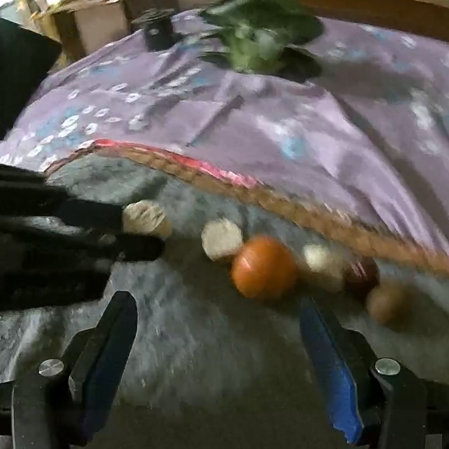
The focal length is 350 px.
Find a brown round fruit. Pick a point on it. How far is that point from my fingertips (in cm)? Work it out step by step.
Where the fingertips would meet: pixel (216, 307), depth ≈ 12.9 cm
Brown round fruit: pixel (264, 267), depth ≈ 17.3 cm
Ahead = object depth − fingertip depth = 17.3 − 12.9 = 4.4 cm
Right of the fingertips ≈ 2.5 cm
Down from the fingertips ≈ -0.8 cm
Straight-line distance = √(ahead² + right² + down²) = √(4.4² + 2.5² + (-0.8)²) = 5.1 cm
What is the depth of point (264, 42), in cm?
33.4
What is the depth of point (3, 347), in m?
0.183
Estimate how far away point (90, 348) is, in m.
0.084
